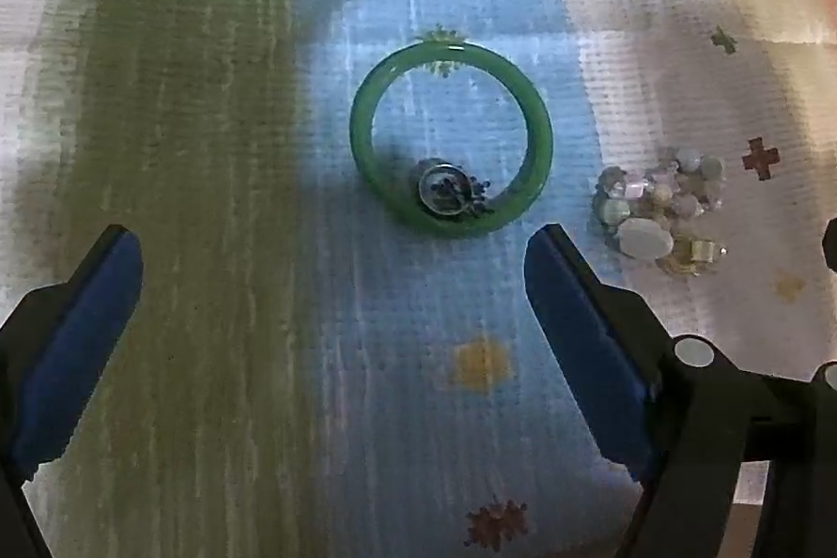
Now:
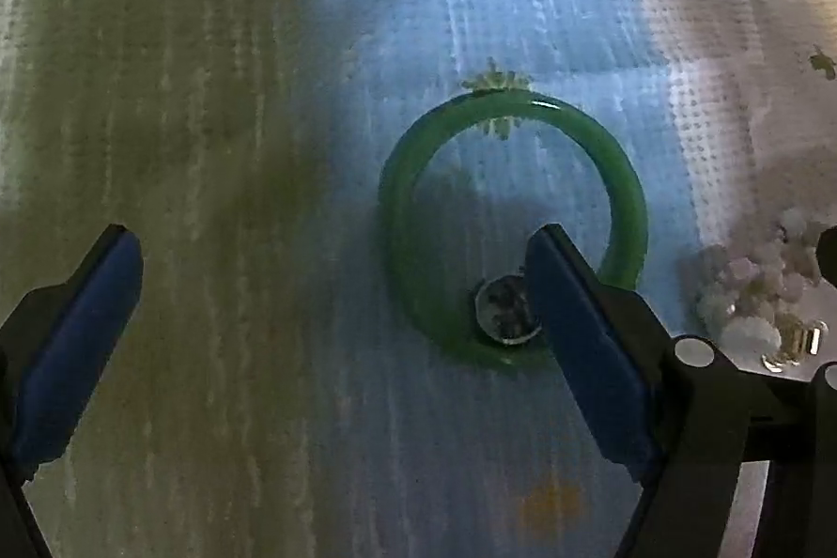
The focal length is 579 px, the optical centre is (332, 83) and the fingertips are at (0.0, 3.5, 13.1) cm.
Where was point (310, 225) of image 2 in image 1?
[304, 126]
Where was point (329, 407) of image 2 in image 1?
[311, 255]
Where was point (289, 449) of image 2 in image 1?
[280, 286]
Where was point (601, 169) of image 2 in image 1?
[521, 105]
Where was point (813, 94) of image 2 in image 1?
[711, 63]
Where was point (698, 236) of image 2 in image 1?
[600, 159]
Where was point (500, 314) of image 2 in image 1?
[439, 198]
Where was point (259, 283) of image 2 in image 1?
[266, 163]
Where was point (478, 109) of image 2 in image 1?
[427, 54]
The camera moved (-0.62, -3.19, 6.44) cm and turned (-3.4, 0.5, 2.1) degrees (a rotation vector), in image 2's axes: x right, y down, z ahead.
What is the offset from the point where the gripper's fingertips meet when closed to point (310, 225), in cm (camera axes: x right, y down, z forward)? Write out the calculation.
Same point in image 1: (304, 126)
Lens distortion: small
Without the rotation = (304, 126) rotated by (3.4, -0.5, -2.1) degrees = (300, 93)
Parallax in y = 93 - 225 = -132 px
Pixels from centre = 93 - 83 = 10 px
Depth = (focal length * move down - pixels from centre * move ahead) / parallax = (579 * (-3.19) - 10 * 6.44) / (-132) = (-1847.01 - 64.4) / (-132) = -1911.41 / (-132) = 14.5 cm
Right of the camera = (x - centre x) * depth / focal length = (310 - 332) * 14.5 / 579 = -0.6 cm
Down from the camera = (y - centre y) * depth / focal length = (225 - 83) * 14.5 / 579 = 3.6 cm
Offset = (right, down, depth) - fingertips = (-0.6, 3.6, 14.5) - (0.0, 3.5, 13.1) = (-0.6, 0.1, 1.4) cm
If I closed now, would that point be between the fingertips? maybe
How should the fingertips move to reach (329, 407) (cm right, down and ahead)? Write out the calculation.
Same point in image 1: (311, 255)
Lens distortion: too large to triangulate
Depth: about 12.3 cm
Right of the camera: about -0.1 cm
Down from the camera: about 7.7 cm
Offset = (right, down, depth) - fingertips = (-0.1, 7.7, 12.3) - (0.0, 3.5, 13.1) = (-0.1, 4.2, -0.8) cm
If I closed now, would that point be between the fingertips? no
